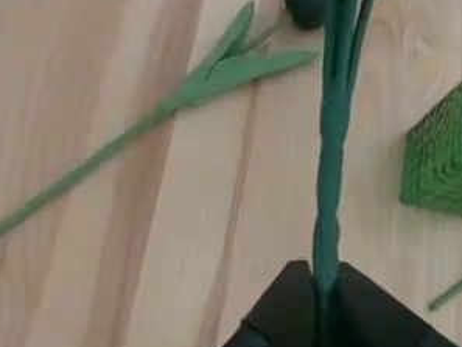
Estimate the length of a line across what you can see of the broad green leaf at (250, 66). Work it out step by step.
Real size: about 7.5 cm
Edges: (188, 91), (294, 50)
Size in pixels = sqrt((294 - 188)^2 + (91 - 50)^2) = 114 px
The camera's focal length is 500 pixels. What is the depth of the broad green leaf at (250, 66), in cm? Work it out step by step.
Depth = focal length * real size / size in pixels = 500 * 7.5 / 114 = 32.9 cm
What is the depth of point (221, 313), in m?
0.28
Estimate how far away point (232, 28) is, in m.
0.32
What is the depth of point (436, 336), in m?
0.07
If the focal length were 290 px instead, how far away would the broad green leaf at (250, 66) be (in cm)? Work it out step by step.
Depth = focal length * real size / size in pixels = 290 * 7.5 / 114 = 19.1 cm
